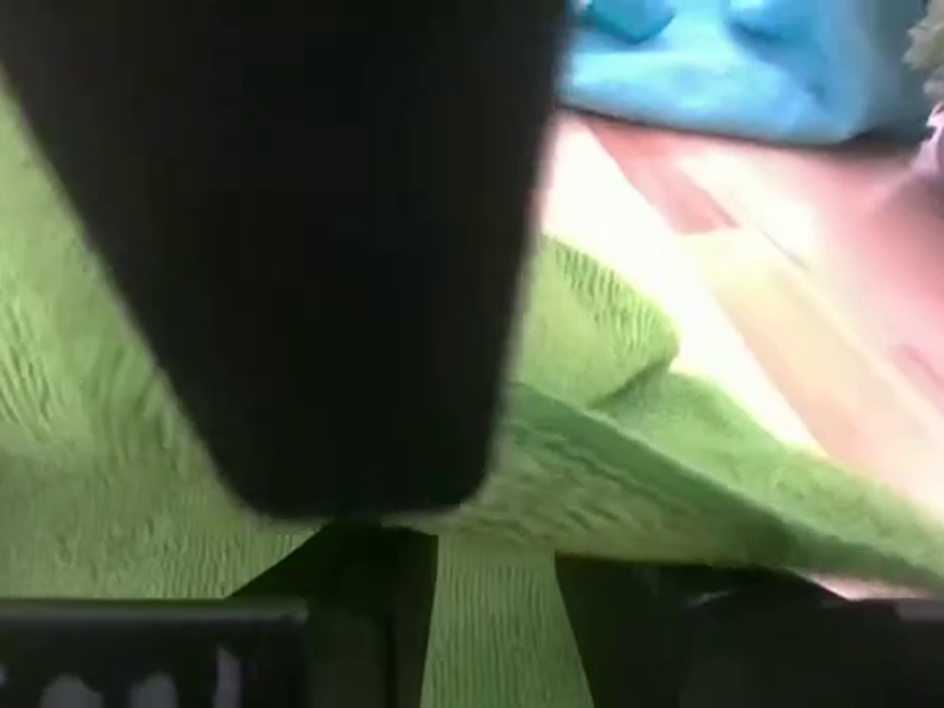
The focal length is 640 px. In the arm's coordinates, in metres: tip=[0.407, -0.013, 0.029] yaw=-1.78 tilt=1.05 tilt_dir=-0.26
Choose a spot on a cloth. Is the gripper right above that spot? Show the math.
Cloth: pixel (764, 69)
Spot straight below the gripper: (459, 568)
Gap right in the picture ≈ 0.142 m
Gap up in the picture ≈ 0.231 m
Picture right, in the arm's axes = (cos(yaw), sin(yaw)) = (cos(-1.78), sin(-1.78)) = (-0.208, -0.978)
Picture up, in the arm's axes = (-sin(yaw), cos(yaw)) = (0.978, -0.208)
Move = gap right × picture right + gap up × picture up = 0.142 × (-0.208, -0.978) + 0.231 × (0.978, -0.208) = (0.196, -0.187) m
New position = tip + move = (0.407, -0.013) + (0.196, -0.187) = (0.603, -0.200) m
Distance to move = √(0.196² + (-0.187)²) = 0.271 m
Lined up (within 0.02 m)? 0.271 ≥ 0.02, so no
